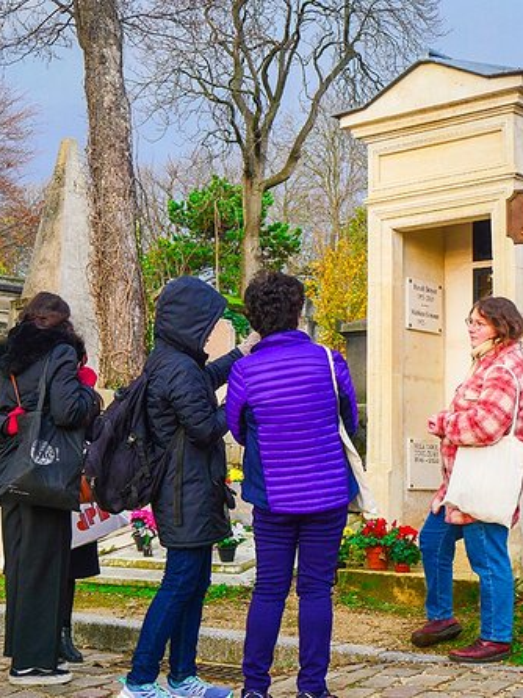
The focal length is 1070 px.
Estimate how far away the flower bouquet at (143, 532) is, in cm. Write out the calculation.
Opposite edges: (141, 508), (146, 557)
Physical size ≈ 39.1 cm
Size in pixels = √((146 − 141)² + (557 − 508)²) = 49 px
Depth = focal length × physical size / size in pixels = 1070 × 39.1 / 49 = 853.8 cm
